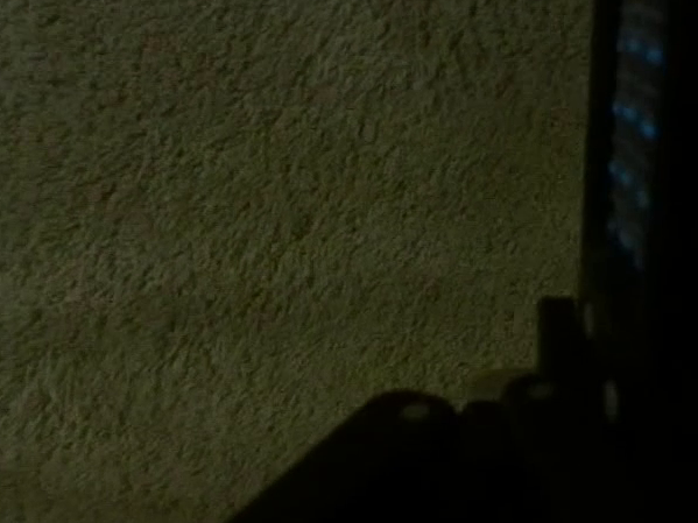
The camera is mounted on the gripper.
Depth of point 173,503 from the viewer?
Answer: 768 millimeters or so.
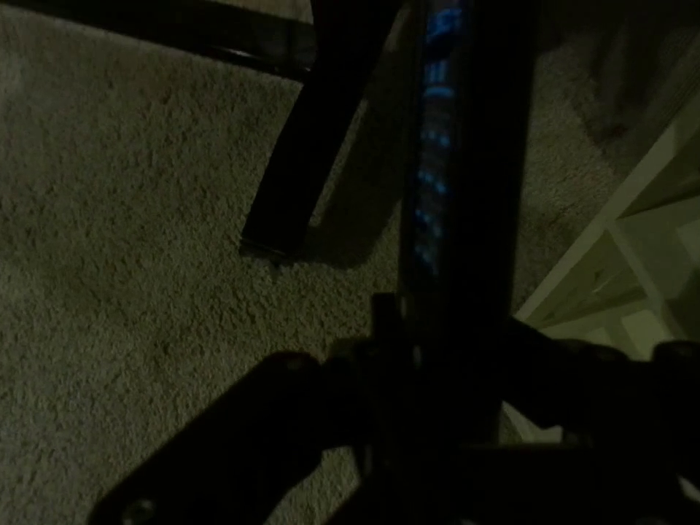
Depth of point 569,176 from the viewer?
Answer: 775 millimeters or so.
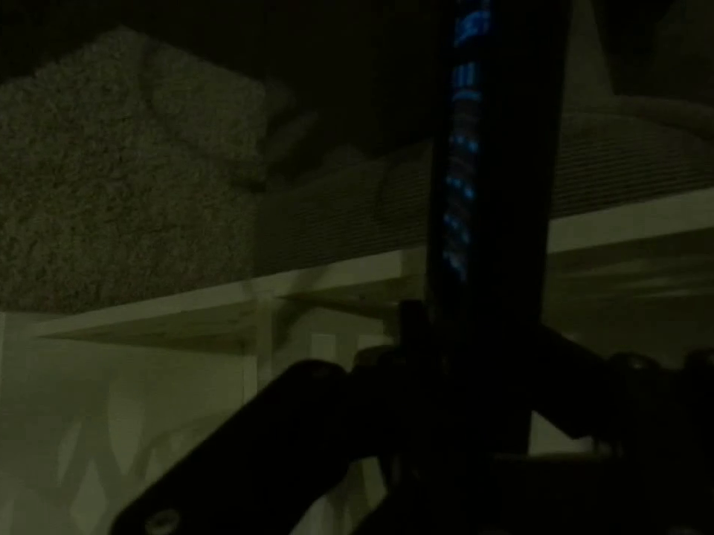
Depth of point 686,185 from the viewer?
Answer: 401 millimeters or so.
